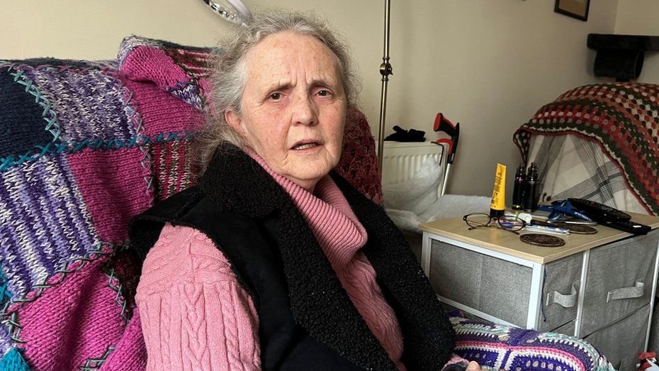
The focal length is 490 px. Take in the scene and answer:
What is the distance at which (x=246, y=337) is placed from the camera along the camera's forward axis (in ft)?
2.13

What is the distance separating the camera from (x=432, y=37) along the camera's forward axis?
6.93 feet

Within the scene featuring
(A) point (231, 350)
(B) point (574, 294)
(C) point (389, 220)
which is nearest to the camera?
(A) point (231, 350)

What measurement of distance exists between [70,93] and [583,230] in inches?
53.0

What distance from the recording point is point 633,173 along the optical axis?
6.49ft

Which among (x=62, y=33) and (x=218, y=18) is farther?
(x=218, y=18)

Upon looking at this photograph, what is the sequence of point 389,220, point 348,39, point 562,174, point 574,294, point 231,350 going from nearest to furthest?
point 231,350, point 389,220, point 574,294, point 348,39, point 562,174

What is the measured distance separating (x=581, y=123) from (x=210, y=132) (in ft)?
5.85

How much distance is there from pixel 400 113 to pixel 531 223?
772 mm

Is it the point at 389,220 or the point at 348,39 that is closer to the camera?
the point at 389,220

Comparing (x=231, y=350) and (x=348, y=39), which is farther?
(x=348, y=39)

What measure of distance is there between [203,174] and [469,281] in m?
0.84

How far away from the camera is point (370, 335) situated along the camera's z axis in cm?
74

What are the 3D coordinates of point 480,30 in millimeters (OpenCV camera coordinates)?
(711, -730, 2316)

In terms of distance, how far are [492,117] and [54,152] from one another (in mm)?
2212

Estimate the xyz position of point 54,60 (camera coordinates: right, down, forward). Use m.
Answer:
(-0.47, -0.21, 0.83)

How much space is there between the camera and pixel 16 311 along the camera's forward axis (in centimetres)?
64

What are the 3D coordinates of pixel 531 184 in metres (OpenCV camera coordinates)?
(0.68, 0.00, 1.66)

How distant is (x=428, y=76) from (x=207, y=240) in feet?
5.45

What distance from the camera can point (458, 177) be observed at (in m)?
2.41

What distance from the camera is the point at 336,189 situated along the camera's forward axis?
1015 millimetres

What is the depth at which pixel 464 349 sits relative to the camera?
1.04 metres

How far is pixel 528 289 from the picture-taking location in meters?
1.23
